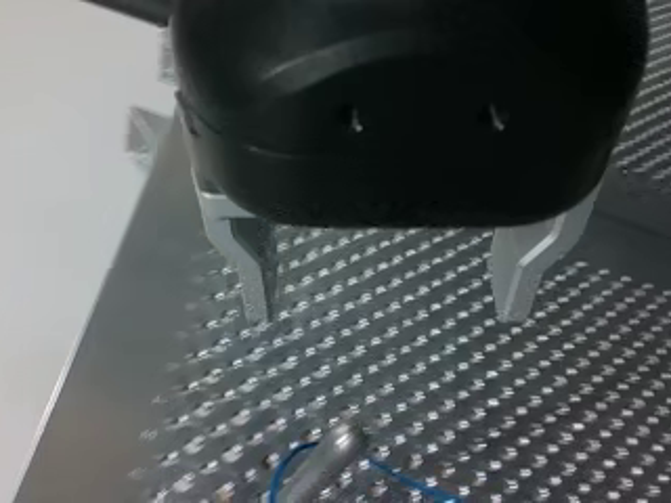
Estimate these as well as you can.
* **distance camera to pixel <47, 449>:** 306 millimetres
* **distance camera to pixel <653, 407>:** 434 millimetres
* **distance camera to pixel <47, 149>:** 429 millimetres
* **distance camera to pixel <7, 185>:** 399 millimetres
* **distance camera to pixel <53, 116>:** 451 millimetres
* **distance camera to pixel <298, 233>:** 426 millimetres
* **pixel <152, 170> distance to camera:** 418 millimetres
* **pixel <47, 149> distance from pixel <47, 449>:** 211 millimetres
